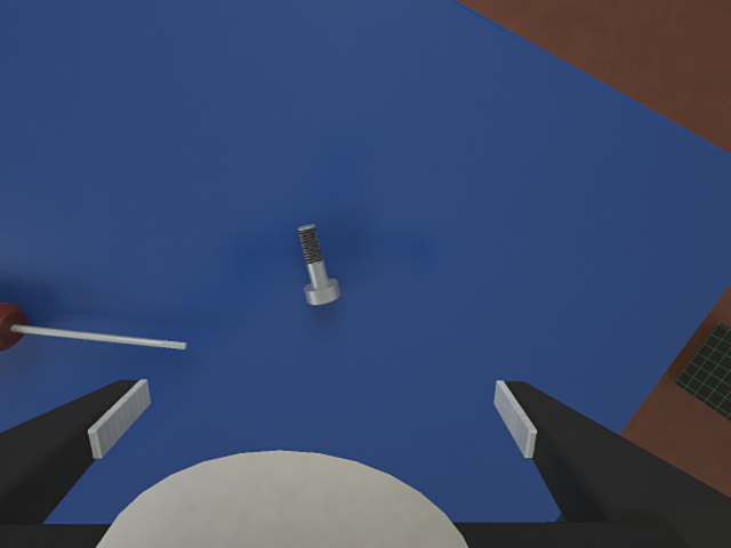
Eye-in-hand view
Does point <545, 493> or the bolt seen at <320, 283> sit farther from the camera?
point <545, 493>
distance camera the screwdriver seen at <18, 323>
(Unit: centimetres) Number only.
16.4
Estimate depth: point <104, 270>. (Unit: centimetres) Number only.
16.8
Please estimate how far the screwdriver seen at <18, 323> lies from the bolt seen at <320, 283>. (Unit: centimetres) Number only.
13.2
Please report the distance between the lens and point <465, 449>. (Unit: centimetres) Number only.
20.7
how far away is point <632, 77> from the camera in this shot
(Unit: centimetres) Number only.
95.8
